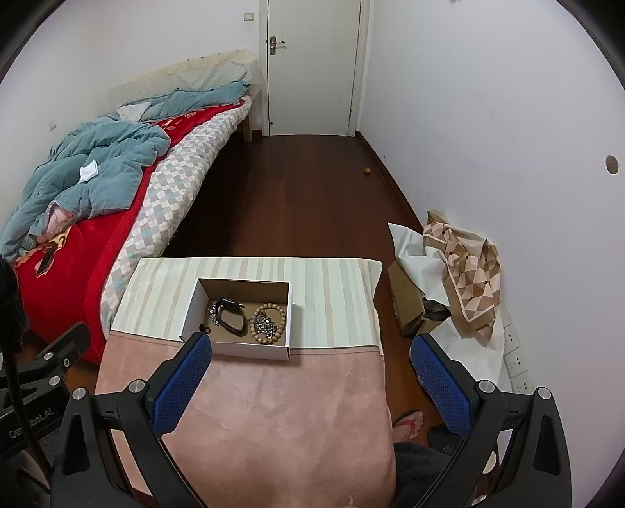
- What depth does the camera see the spot at 195,121 at? In m, please.
= 1.13
- Guess how far the spot at 326,95 is from the lens. In m, please.
= 1.87
- i need the depth for the spot at 292,63
In m, please.
= 1.59
- Which of the spot at 217,435 or the spot at 309,192 is the shorter distance from the camera?
= spot at 217,435
- When you look at this picture and think about how far things are from the camera, which would you say is nearer, the spot at 225,84 or the spot at 369,377?
= spot at 369,377
- How far apart are the spot at 309,192 and the spot at 195,121 in real space, point to point? In m, please.
= 0.87
- Please estimate how far the spot at 217,435 lies from the spot at 225,84. In m, please.
= 2.28
